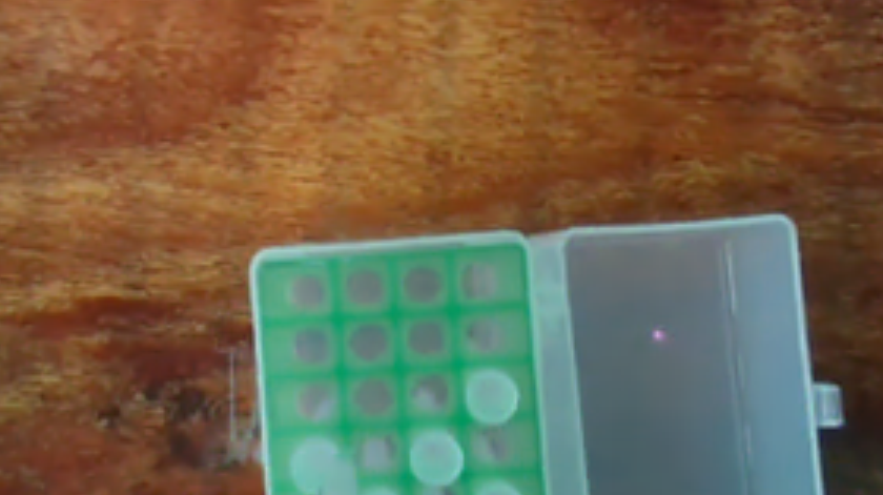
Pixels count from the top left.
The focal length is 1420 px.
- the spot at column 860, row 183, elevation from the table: 0.0 centimeters.
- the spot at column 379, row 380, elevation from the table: 13.5 centimeters.
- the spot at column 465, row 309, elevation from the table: 13.5 centimeters.
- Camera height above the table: 56.9 centimeters.
